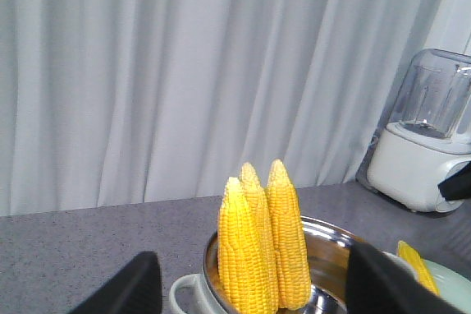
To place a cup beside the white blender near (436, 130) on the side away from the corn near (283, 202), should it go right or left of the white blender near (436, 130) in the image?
Right.
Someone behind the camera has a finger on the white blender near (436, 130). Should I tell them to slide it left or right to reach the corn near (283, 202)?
Left.
